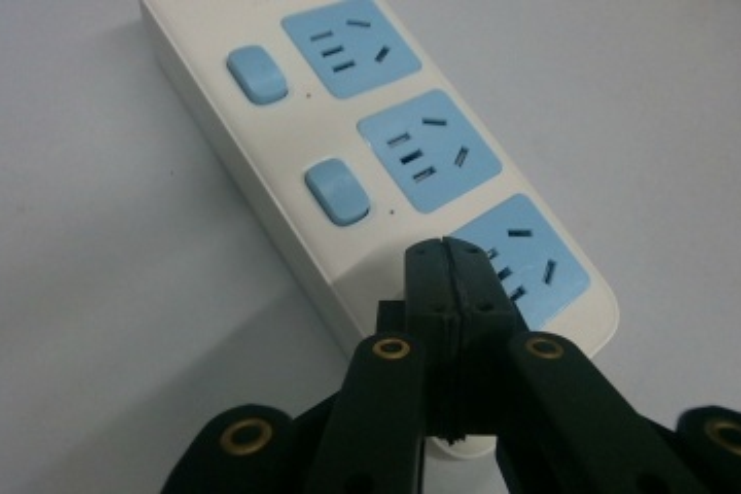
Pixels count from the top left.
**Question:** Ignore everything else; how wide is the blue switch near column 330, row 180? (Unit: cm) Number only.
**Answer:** 1.3

